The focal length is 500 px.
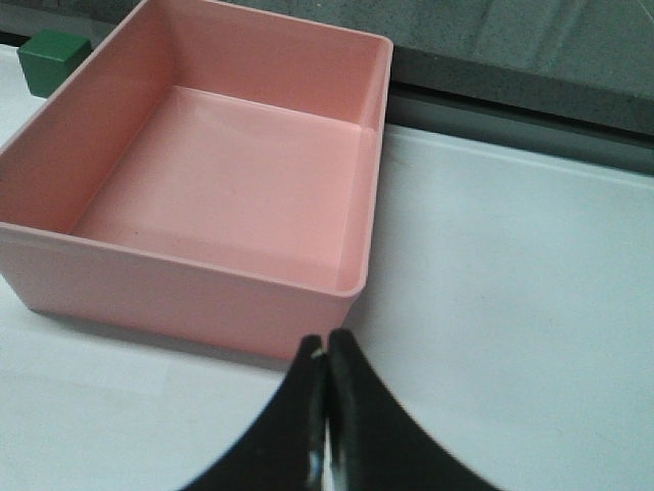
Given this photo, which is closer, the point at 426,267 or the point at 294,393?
the point at 294,393

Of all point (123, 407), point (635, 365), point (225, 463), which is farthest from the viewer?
point (635, 365)

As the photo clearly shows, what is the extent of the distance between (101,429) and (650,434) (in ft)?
1.239

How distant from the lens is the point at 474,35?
0.556 m

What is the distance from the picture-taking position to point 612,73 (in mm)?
533

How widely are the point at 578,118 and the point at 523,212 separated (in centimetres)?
12.7

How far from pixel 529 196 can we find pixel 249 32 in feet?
1.094

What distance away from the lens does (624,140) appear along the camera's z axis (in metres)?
0.565

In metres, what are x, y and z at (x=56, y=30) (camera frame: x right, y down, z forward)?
(-0.293, -0.223, 0.558)

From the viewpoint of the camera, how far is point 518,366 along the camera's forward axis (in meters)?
0.388

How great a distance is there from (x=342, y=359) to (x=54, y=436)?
28.2 cm

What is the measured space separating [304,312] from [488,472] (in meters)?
0.163

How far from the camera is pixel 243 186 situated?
0.471m

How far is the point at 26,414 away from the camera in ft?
1.018

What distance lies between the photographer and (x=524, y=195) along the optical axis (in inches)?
20.92

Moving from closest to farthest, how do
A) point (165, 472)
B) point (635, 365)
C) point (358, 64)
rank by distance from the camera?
point (165, 472)
point (635, 365)
point (358, 64)

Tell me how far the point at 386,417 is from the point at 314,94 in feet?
1.647

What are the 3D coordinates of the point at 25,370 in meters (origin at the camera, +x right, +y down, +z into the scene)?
(-0.193, 0.088, 0.328)

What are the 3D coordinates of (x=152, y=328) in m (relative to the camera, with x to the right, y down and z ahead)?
(-0.118, 0.066, 0.350)

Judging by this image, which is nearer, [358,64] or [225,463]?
[225,463]

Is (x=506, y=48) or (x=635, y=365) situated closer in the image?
(x=635, y=365)

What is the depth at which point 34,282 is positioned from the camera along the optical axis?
32.4cm

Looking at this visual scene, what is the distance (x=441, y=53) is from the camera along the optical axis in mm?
515
